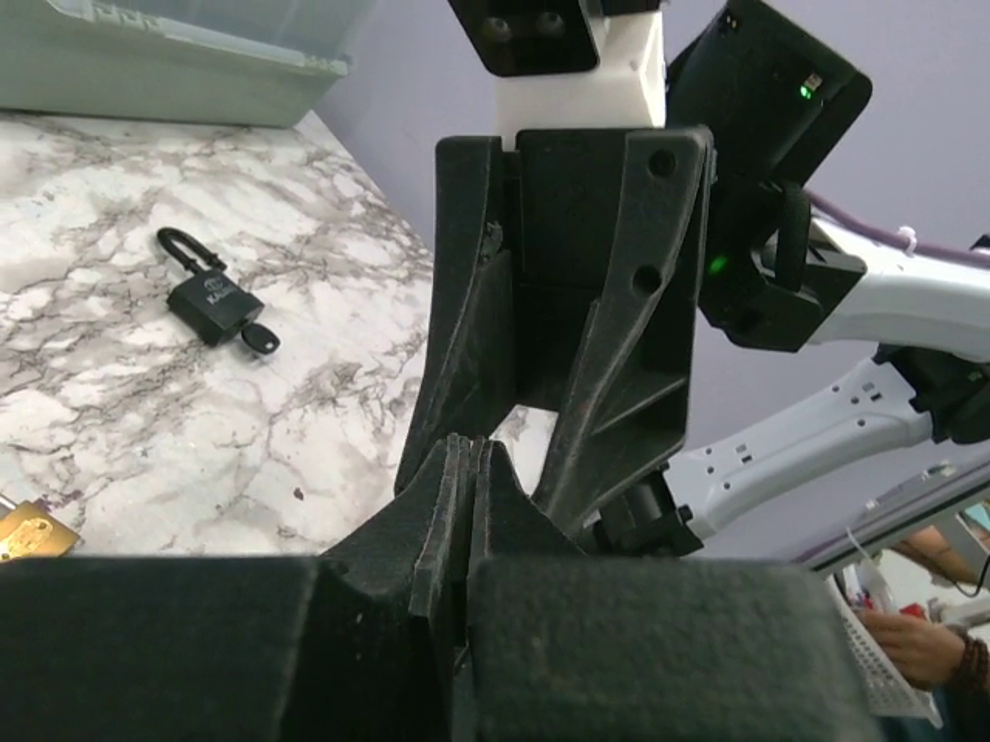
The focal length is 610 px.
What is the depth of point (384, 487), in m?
0.491
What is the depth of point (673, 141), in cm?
16.5
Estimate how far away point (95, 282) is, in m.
0.411
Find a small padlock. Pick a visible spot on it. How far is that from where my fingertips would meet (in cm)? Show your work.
Where the fingertips would meet: at (472, 455), depth ≈ 14.9 cm
Small padlock: at (208, 300), depth ≈ 44.2 cm
Forward = object depth - fingertip depth = 44.2 - 14.9 = 29.3 cm
Right of the fingertips ≈ -20.7 cm
Down from the fingertips ≈ -7.6 cm
Straight-line distance = √(forward² + right² + down²) = √(29.3² + (-20.7)² + (-7.6)²) = 36.7 cm
